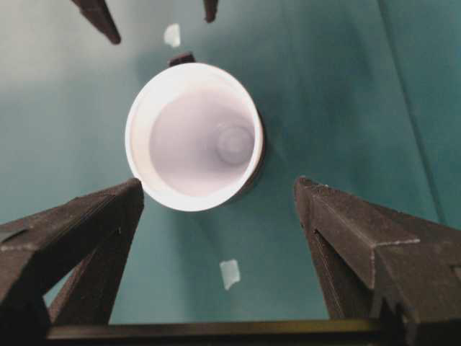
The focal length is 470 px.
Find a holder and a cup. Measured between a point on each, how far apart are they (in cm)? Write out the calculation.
Holder: pixel (258, 162), depth ≈ 26.0 cm
Cup: pixel (194, 137), depth ≈ 31.2 cm
Gap in the image plane ≈ 4.4 cm
Depth gap = 31.2 - 26.0 = 5.2 cm
Distance = sqrt(gap in the image plane^2 + depth gap^2) = sqrt(4.4^2 + 5.2^2) = 6.8 cm
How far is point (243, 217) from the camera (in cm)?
33.6
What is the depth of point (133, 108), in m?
0.262
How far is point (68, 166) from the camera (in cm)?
35.2
